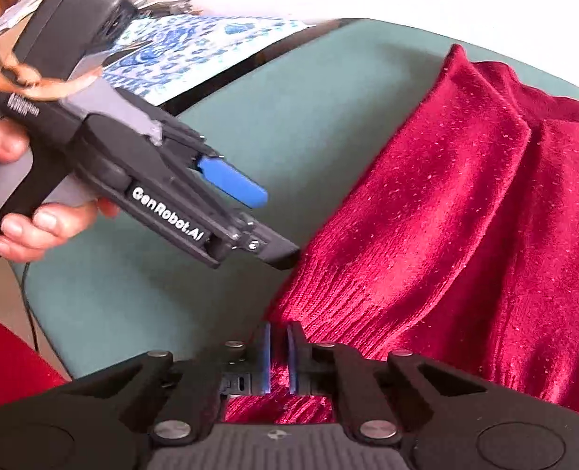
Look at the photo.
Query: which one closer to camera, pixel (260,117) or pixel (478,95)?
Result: pixel (478,95)
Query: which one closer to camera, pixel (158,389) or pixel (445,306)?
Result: pixel (158,389)
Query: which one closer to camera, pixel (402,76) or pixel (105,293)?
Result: pixel (105,293)
